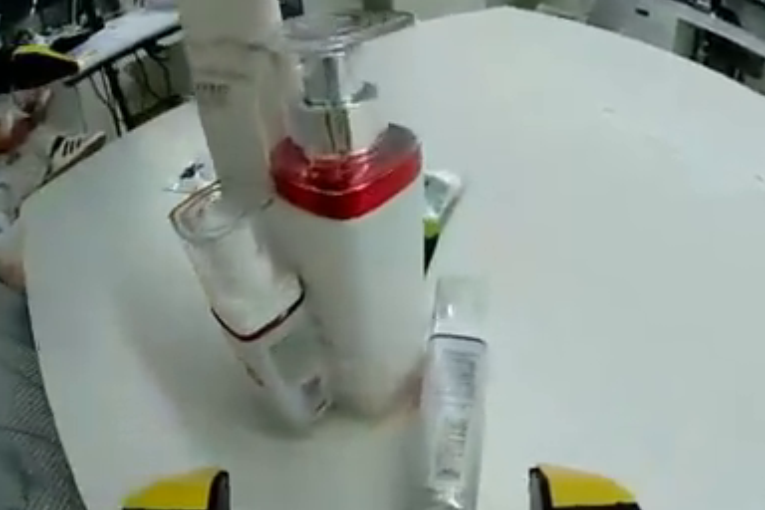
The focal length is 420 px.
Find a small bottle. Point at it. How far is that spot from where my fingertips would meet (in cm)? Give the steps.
Where the fingertips would meet: pixel (417, 459), depth ≈ 12.8 cm
Small bottle: pixel (257, 297), depth ≈ 12.3 cm
Ahead = object depth - fingertip depth = 12.3 - 12.8 = -0.5 cm
Right of the fingertips ≈ -4.9 cm
Down from the fingertips ≈ -5.2 cm
Straight-line distance = √(ahead² + right² + down²) = √((-0.5)² + (-4.9)² + (-5.2)²) = 7.2 cm
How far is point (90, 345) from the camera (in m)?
0.23
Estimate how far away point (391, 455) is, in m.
0.18
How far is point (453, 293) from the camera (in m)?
0.21
